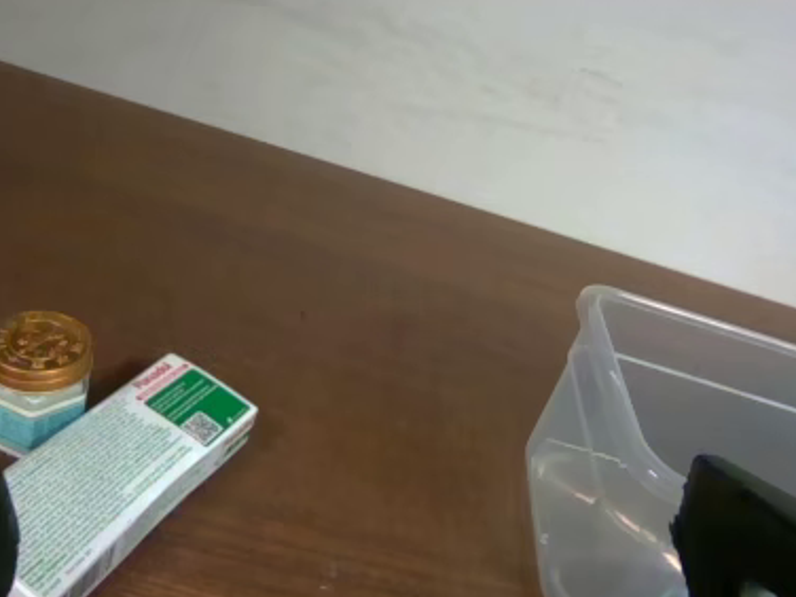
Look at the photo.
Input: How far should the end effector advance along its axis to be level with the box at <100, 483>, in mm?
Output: 115
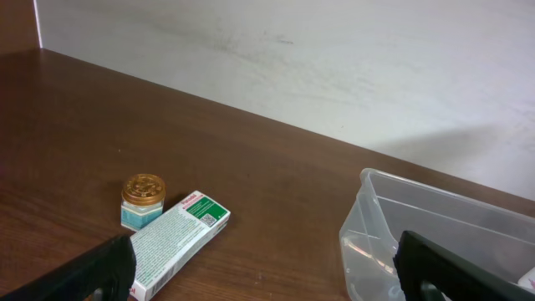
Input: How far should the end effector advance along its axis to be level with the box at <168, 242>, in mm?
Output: 115
